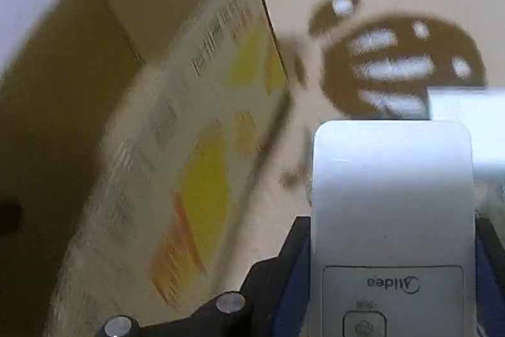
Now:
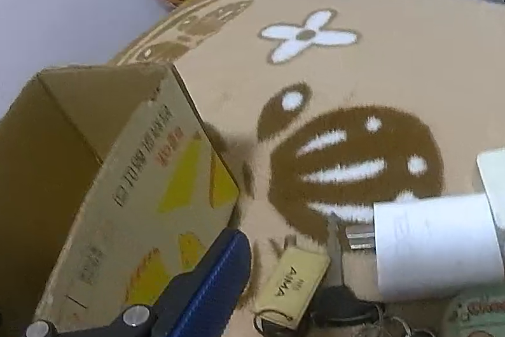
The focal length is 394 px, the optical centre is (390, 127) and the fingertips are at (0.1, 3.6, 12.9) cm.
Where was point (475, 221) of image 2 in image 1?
out of view
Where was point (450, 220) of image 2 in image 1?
[497, 110]
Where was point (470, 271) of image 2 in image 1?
out of view
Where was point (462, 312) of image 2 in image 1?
out of view
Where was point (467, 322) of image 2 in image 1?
out of view
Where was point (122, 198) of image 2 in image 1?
[199, 64]
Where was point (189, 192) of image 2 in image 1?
[251, 72]
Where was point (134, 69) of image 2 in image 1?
out of view
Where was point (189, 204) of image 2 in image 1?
[250, 85]
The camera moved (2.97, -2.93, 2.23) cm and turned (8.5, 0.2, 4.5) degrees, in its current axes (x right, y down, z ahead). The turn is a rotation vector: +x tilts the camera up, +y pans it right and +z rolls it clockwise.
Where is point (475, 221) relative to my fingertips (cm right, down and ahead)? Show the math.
Match in image 1: out of view, so can't triangulate
Depth by eye ≈ 19.3 cm
Right of the camera ≈ 4.3 cm
Down from the camera ≈ 4.8 cm
From the fingertips = (right, down, depth) - fingertips = (4.3, 4.8, 19.3) - (0.1, 3.6, 12.9) = (4.2, 1.2, 6.4) cm
Is that point where the fingertips would close? no
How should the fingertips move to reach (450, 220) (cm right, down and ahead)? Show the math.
Match in image 1: (497, 110)
Lens distortion: small
Without the rotation = (497, 110) rotated by (-8.5, -0.2, -4.5) degrees = (496, 160)
Shift in y = 160 - 220 = -60 px
Pixels from centre = 160 - 127 = 33 px
Depth = (focal length * move down - pixels from centre * move ahead) / shift = (394 * (-2.93) - 33 * 2.23) / (-60) = (-1154.42 - 73.59) / (-60) = -1228.01 / (-60) = 20.5 cm
Right of the camera ≈ 3.2 cm
Down from the camera ≈ 4.9 cm
From the fingertips = (right, down, depth) - fingertips = (3.2, 4.9, 20.5) - (0.1, 3.6, 12.9) = (3.1, 1.3, 7.6) cm
Is that point where the fingertips would close? no
